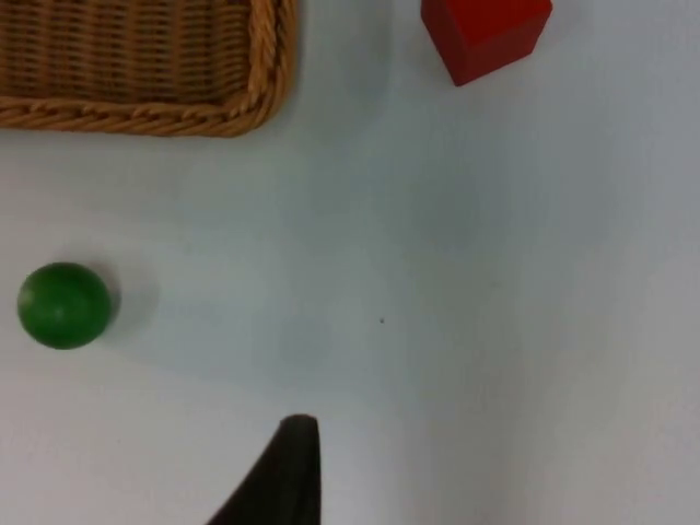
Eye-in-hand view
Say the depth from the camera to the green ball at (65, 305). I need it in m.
0.320

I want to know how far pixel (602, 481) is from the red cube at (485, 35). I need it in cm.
22.9

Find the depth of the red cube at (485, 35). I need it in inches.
13.0

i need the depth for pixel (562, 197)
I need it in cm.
36.2

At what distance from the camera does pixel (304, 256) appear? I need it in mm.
360

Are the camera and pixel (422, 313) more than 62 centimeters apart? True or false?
false

